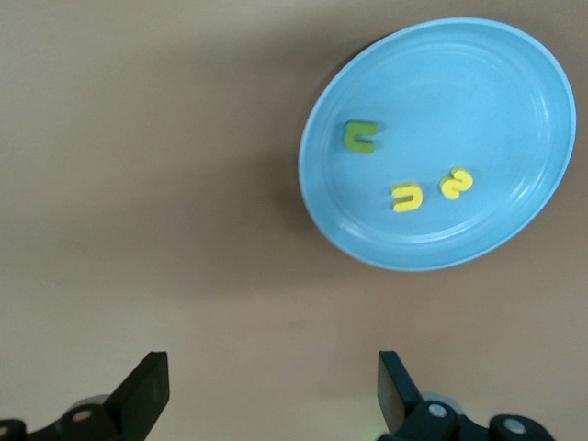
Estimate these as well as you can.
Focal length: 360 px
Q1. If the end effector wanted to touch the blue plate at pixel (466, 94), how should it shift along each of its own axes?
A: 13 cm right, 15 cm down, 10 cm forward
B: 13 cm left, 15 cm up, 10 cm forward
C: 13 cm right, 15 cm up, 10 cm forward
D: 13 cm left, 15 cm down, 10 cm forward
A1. C: 13 cm right, 15 cm up, 10 cm forward

